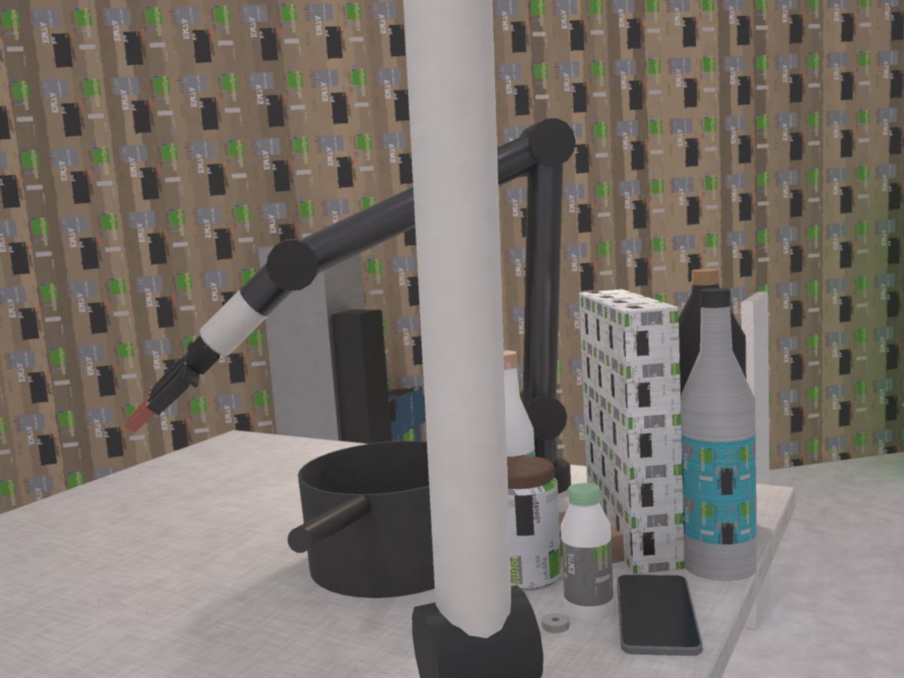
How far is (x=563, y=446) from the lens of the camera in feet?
11.49

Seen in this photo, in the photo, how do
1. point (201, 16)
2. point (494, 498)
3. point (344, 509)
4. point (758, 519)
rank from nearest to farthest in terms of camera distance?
1. point (494, 498)
2. point (344, 509)
3. point (758, 519)
4. point (201, 16)

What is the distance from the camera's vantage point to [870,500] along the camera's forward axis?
3277 mm

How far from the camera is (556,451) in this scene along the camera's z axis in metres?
1.18

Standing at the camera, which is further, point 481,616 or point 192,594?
point 192,594

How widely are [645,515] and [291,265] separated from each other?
1.636 ft

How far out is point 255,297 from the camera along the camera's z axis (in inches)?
40.33

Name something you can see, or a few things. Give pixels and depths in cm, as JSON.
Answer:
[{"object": "gear", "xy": [555, 623], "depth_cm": 79.3}]

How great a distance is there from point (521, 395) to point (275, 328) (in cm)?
196.6

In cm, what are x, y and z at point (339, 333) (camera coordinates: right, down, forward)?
(-38.9, -2.0, 289.2)

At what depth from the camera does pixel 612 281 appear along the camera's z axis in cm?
344.2

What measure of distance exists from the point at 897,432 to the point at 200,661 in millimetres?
3781

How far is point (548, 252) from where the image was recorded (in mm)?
1125

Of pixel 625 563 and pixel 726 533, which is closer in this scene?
pixel 726 533

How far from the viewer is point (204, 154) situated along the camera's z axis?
306.8cm

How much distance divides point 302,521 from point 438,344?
2.284 ft

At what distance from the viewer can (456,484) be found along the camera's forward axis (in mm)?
516

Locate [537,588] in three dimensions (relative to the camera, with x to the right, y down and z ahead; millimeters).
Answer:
(90, 262, 879)
